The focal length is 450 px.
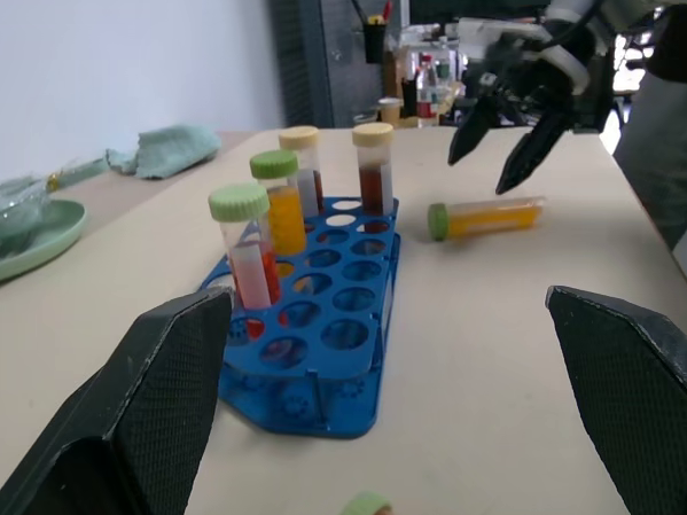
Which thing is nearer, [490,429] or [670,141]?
[490,429]

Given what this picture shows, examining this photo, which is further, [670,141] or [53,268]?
[670,141]

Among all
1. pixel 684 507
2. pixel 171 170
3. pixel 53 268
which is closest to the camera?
pixel 684 507

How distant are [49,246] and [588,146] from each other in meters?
0.794

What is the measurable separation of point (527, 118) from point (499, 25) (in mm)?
81

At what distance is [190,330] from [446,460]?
19.1 centimetres

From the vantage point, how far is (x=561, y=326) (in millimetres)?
96

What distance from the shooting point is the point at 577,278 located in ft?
1.180

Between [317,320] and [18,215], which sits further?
[18,215]

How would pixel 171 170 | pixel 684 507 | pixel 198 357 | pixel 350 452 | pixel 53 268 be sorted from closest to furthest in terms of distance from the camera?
pixel 684 507 → pixel 198 357 → pixel 350 452 → pixel 53 268 → pixel 171 170

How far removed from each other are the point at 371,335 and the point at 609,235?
0.944 ft

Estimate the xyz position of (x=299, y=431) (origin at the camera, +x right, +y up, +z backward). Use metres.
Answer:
(-0.024, -0.098, -0.253)

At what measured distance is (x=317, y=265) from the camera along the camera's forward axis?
14.08 inches

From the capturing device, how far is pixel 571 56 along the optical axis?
14.07 inches

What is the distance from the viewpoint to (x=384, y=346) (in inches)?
12.26

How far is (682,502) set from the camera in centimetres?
6.0

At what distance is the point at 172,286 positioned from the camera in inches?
16.66

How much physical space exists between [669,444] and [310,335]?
0.213 meters

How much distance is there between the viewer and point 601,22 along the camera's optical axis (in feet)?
1.211

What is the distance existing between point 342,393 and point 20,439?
0.656 ft

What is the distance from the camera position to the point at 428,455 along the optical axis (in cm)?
23.2

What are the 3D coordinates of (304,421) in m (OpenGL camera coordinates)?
(-0.022, -0.094, -0.256)

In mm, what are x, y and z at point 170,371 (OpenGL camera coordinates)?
(-27, -18, -70)
